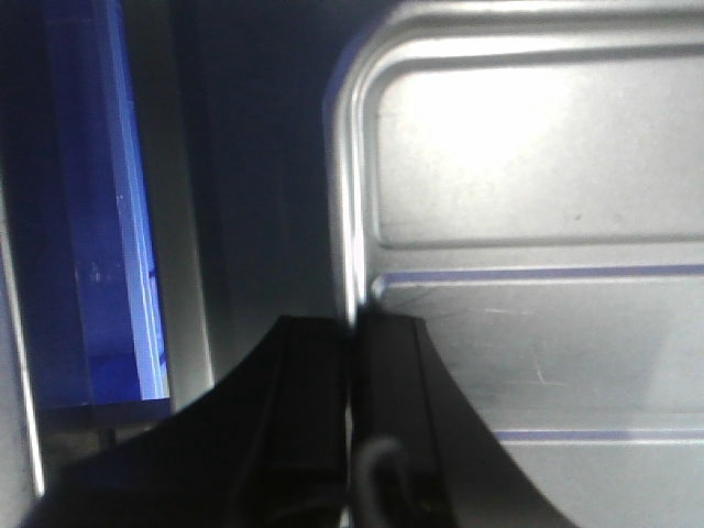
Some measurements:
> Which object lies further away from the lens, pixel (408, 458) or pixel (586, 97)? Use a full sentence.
Given pixel (408, 458) and pixel (586, 97), the farther one from the lens is pixel (586, 97).
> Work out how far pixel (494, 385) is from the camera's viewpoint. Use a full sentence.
The image puts pixel (494, 385) at a depth of 5.1 in.
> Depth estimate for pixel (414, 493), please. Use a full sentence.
Along the camera's viewing axis, pixel (414, 493) is 2.7 in out.
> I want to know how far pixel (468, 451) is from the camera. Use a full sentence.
The range from the camera to pixel (468, 451) is 2.9 in.
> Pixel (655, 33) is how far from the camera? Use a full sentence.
From the viewpoint of this photo, pixel (655, 33) is 4.1 in away.
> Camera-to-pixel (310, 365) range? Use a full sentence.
Along the camera's viewing axis, pixel (310, 365) is 3.8 in out.
